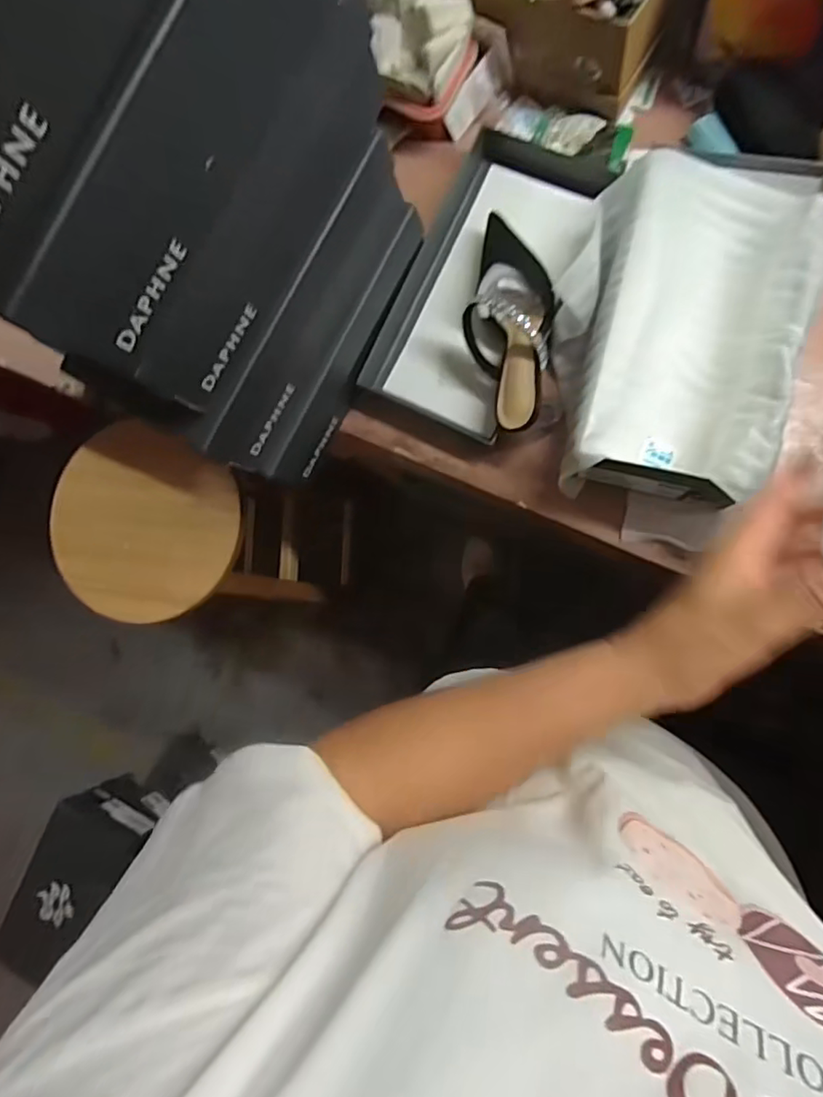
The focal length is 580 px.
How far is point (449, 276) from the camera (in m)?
0.609
